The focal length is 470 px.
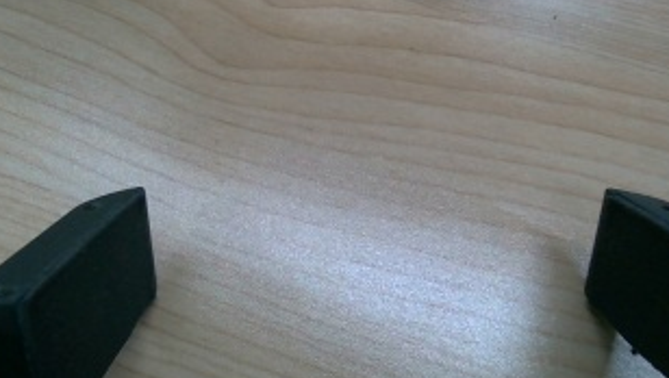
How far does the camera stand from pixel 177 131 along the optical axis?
0.381 ft

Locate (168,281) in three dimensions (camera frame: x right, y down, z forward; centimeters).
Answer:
(-3.5, 1.9, 9.9)

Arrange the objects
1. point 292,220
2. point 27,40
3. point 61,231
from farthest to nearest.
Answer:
point 27,40 → point 292,220 → point 61,231

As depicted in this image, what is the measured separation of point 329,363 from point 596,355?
0.053 m

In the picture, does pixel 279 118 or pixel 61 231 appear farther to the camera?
pixel 279 118

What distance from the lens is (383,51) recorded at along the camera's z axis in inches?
5.04

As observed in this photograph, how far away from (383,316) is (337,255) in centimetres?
1.6

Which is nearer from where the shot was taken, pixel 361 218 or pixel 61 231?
pixel 61 231

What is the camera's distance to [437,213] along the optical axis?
107mm

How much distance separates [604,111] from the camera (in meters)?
0.120

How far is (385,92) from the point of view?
0.400 feet

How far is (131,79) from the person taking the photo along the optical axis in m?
0.123

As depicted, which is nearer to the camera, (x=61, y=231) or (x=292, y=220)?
(x=61, y=231)

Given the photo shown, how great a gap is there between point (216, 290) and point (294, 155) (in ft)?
0.118

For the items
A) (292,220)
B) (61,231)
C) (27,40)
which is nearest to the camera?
(61,231)

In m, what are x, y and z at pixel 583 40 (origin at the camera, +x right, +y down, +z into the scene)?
(0.069, -0.041, 0.131)

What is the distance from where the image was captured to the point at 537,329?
9.6cm

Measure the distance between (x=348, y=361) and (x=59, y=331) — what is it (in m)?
0.052

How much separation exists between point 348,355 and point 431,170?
46mm

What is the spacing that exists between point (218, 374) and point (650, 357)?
0.075m

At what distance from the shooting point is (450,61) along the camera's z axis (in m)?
0.127

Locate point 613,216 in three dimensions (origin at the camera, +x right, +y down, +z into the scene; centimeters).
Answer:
(4.7, 0.5, 8.0)

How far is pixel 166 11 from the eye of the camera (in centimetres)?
13.4
